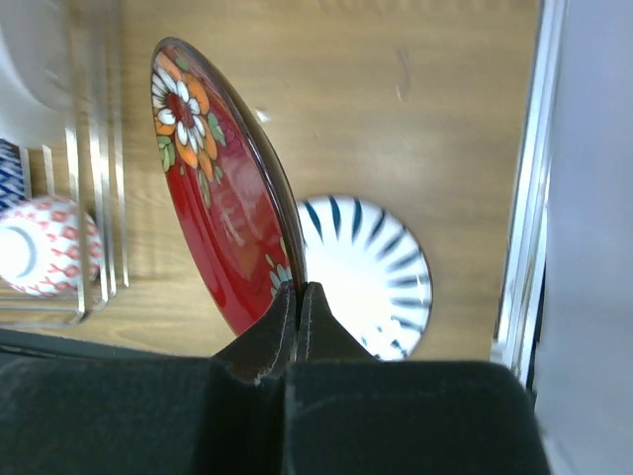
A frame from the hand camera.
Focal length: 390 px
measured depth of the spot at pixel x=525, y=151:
393 mm
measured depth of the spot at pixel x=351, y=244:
414 mm
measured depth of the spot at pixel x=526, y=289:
409 mm
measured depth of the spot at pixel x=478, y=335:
412 mm
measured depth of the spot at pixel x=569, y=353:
361 mm
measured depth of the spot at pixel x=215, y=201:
215 mm
